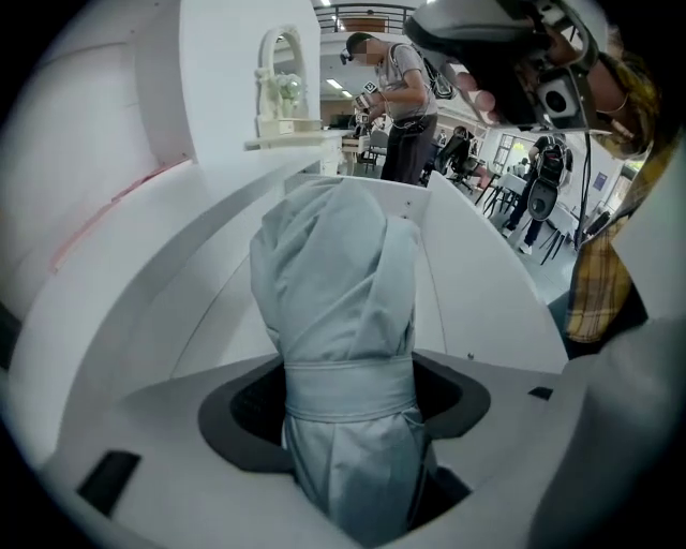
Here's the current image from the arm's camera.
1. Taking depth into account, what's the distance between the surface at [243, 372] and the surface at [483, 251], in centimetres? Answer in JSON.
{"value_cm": 19.8}
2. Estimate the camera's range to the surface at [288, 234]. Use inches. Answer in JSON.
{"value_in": 3.7}
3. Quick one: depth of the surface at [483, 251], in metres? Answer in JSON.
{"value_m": 0.118}
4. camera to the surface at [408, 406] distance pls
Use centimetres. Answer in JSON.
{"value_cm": 7.2}
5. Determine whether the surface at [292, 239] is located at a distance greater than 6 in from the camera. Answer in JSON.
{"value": false}
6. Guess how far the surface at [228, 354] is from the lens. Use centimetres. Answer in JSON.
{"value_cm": 13.8}
